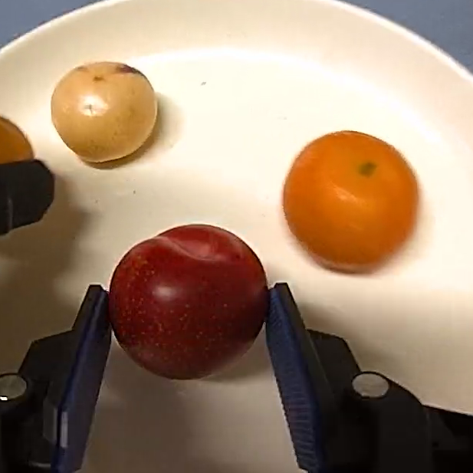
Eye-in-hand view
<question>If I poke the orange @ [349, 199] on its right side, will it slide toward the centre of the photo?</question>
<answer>yes</answer>
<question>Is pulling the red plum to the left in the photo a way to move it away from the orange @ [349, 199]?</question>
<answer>yes</answer>
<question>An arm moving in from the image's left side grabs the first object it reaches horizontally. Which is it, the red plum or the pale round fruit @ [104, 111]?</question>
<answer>the pale round fruit</answer>
